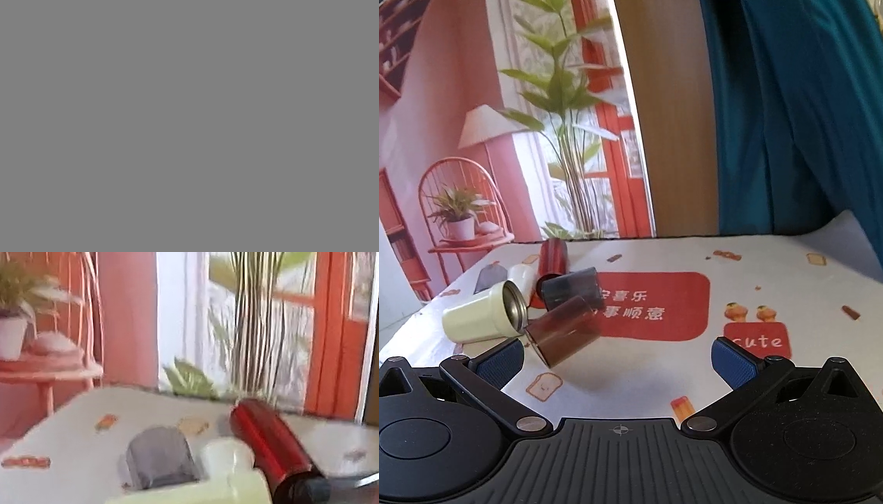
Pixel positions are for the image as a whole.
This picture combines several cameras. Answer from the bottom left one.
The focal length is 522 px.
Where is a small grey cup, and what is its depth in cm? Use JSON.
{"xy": [159, 457], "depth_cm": 51.7}
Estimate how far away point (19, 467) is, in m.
0.608
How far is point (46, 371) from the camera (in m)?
1.009
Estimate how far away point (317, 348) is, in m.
0.879
